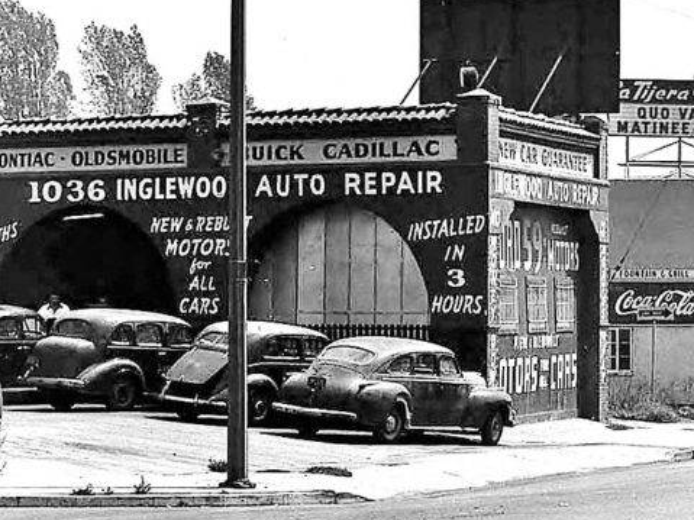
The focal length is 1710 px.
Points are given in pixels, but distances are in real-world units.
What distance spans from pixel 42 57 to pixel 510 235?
42012 mm

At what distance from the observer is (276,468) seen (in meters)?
22.3

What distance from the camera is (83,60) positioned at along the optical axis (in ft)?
233

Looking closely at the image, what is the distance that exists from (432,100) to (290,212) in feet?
33.8

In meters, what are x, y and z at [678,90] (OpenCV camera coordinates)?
(14.22, -7.26, 73.70)

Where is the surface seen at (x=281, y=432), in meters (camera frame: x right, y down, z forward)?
(-1.07, 2.83, 27.95)

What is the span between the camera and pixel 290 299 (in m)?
34.5

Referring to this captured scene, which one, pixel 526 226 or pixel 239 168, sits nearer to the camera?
pixel 239 168

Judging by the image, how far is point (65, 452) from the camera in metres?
22.9

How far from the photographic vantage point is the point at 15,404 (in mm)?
31479

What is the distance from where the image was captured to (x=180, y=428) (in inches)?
1076

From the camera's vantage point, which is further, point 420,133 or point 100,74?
point 100,74

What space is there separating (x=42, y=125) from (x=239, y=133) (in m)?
16.2

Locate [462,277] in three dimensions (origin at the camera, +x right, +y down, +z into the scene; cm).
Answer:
(214, 32, 3160)

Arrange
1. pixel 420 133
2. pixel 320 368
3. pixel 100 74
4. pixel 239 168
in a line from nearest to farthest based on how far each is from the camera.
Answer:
pixel 239 168, pixel 320 368, pixel 420 133, pixel 100 74

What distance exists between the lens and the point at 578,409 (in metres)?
36.6

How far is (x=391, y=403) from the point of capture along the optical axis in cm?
2660

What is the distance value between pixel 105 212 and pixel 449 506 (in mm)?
18226

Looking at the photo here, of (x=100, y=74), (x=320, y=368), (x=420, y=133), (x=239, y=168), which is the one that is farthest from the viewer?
(x=100, y=74)

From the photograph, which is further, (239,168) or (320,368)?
(320,368)

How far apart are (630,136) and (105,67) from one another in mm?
21762

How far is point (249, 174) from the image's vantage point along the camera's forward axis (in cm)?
3354

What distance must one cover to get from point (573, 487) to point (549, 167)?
13226 mm
